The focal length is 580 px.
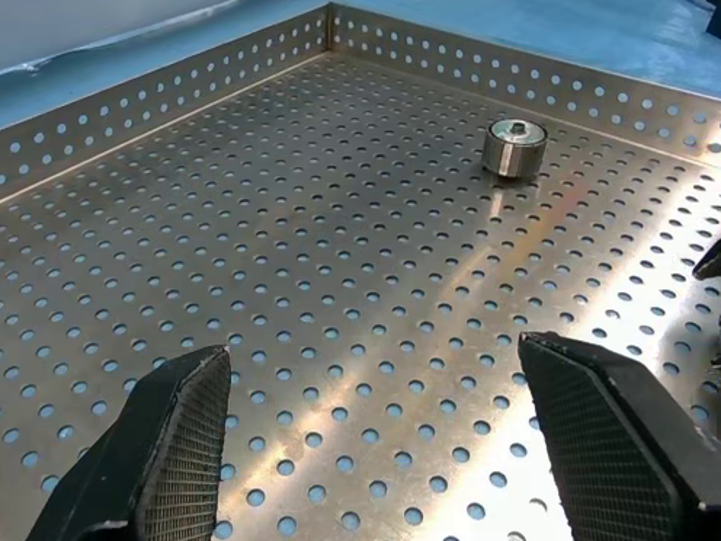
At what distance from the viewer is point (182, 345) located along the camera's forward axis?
258 millimetres

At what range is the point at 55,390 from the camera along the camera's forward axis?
23.2 centimetres

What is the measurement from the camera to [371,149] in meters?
0.391

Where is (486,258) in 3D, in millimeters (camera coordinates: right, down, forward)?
(66, -6, 307)

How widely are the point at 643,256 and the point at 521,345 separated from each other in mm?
233

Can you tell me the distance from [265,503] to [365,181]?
218 millimetres

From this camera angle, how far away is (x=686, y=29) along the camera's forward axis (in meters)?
0.587

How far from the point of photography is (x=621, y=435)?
73mm

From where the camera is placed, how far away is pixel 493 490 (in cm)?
20.6

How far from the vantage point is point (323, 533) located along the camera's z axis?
189 mm

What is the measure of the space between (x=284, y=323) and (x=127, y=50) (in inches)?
14.78

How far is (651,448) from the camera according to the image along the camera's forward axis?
0.226 feet

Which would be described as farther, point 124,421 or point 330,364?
point 330,364

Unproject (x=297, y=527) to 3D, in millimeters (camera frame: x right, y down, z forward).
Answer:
(-21, 87, 191)

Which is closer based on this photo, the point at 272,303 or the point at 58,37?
the point at 272,303

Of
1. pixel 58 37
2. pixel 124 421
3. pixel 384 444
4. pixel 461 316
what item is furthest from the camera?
pixel 58 37

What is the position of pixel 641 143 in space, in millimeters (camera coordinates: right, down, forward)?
(192, -87, 405)

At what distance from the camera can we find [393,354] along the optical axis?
0.254m

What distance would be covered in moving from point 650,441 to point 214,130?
0.386 meters

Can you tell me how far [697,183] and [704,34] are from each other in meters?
0.304

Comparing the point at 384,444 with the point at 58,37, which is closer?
the point at 384,444

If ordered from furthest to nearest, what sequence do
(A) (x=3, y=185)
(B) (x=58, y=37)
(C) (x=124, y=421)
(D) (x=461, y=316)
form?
(B) (x=58, y=37), (A) (x=3, y=185), (D) (x=461, y=316), (C) (x=124, y=421)

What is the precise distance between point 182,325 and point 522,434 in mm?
156
